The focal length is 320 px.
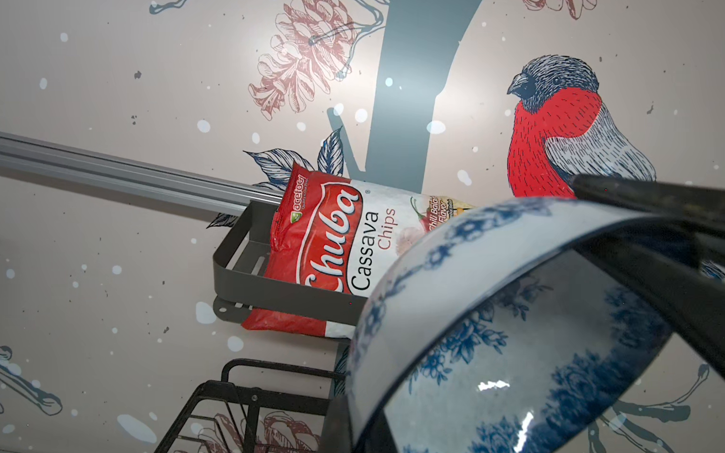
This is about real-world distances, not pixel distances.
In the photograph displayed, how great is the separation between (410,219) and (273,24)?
0.300 meters

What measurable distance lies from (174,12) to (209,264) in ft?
1.023

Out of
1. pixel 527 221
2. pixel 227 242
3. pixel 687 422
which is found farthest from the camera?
pixel 687 422

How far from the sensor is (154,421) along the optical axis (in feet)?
1.584

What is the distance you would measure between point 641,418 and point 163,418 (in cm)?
74.0

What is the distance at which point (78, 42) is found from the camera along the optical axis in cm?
39.9

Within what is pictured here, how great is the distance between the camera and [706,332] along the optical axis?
6.7cm

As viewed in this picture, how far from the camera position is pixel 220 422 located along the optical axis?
0.489m

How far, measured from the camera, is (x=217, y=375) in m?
0.480

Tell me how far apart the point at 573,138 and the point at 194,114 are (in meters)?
0.517

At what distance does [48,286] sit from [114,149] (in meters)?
0.212

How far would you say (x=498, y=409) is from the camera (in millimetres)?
138

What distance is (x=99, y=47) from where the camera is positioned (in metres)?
0.402

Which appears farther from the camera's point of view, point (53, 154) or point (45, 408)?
point (45, 408)

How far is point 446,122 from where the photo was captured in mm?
445

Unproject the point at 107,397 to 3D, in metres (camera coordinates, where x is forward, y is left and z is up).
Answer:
(0.475, 0.387, -0.242)

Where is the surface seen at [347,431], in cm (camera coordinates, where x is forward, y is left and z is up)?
(7.7, 0.4, -4.6)

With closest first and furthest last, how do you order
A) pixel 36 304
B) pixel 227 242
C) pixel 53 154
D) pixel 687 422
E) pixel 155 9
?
pixel 227 242
pixel 53 154
pixel 155 9
pixel 36 304
pixel 687 422

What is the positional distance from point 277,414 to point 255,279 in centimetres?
31.3

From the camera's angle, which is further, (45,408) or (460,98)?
(45,408)

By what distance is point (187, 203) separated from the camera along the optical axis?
0.390m

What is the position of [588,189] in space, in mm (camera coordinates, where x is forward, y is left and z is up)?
(97, -67, 10)
